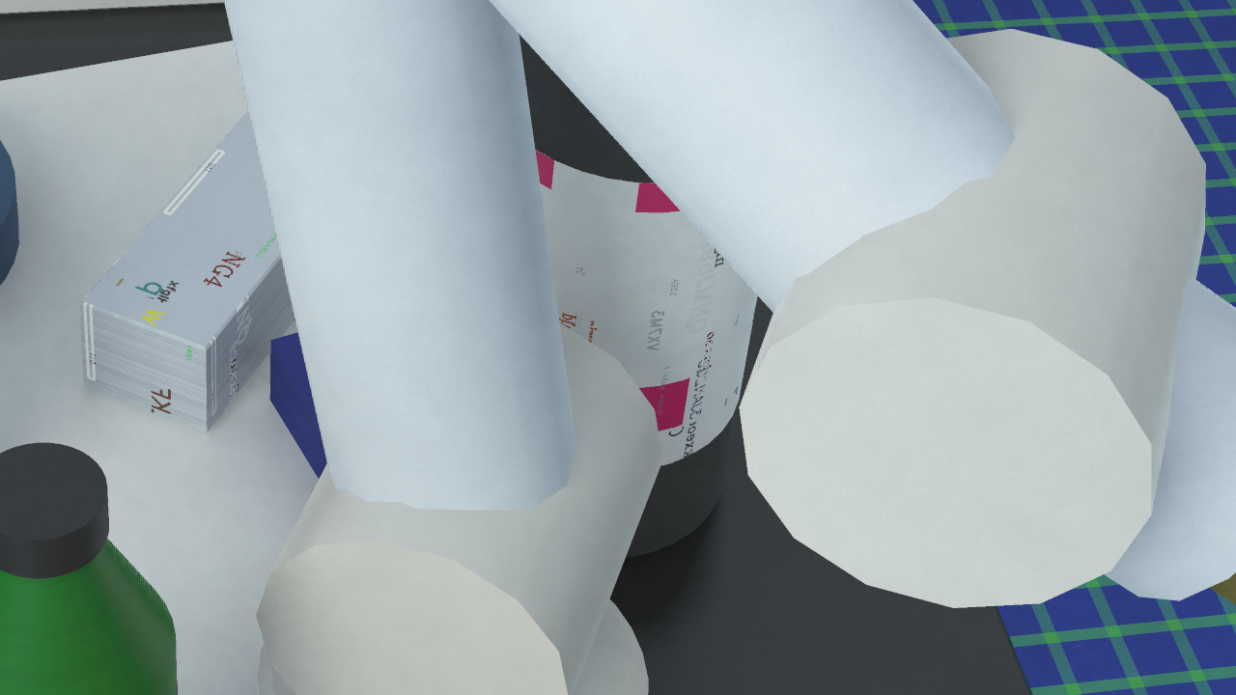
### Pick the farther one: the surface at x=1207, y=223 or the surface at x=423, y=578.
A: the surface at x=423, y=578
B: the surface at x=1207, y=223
B

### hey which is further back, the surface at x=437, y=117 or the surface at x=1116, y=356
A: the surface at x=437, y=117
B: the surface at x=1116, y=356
A

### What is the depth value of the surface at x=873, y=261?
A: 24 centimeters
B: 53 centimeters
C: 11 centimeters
B

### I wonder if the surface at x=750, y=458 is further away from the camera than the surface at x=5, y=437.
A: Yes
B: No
B

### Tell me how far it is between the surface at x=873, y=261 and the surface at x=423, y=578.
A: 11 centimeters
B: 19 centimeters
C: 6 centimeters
B

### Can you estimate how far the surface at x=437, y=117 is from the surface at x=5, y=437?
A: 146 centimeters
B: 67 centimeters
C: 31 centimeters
C

